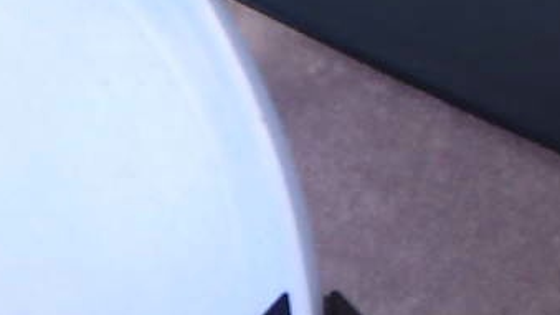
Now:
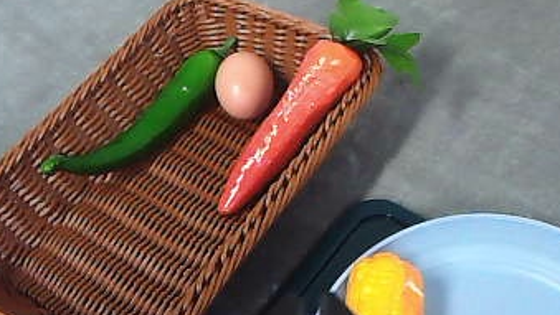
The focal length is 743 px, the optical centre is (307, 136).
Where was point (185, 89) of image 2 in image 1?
out of view
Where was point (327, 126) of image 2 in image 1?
out of view
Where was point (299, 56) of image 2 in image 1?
out of view
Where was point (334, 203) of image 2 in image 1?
out of view
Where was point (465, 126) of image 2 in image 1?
out of view
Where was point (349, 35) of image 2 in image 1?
out of view
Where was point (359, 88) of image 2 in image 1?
out of view
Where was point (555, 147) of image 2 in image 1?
out of view
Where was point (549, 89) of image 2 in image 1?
out of view
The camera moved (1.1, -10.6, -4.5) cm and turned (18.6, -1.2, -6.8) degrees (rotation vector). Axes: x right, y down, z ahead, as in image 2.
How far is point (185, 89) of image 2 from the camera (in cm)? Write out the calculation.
Same point in image 1: out of view, so can't triangulate
Estimated depth: about 54.8 cm
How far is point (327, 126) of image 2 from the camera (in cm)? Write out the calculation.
Same point in image 1: out of view, so can't triangulate
Estimated depth: about 47.0 cm
